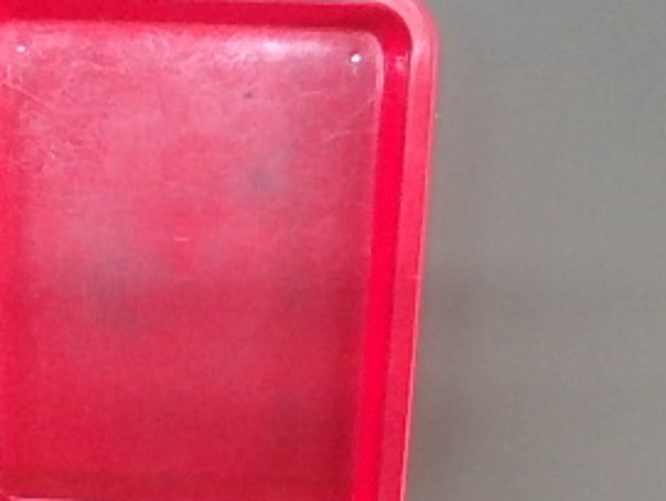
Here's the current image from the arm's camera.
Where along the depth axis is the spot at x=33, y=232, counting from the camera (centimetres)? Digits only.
53.1
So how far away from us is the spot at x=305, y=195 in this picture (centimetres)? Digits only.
54.6
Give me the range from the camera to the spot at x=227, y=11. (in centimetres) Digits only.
51.8
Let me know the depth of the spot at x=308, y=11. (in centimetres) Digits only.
51.9
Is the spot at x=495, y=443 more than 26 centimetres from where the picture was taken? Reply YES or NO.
YES
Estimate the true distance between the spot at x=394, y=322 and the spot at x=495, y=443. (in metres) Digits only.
0.109
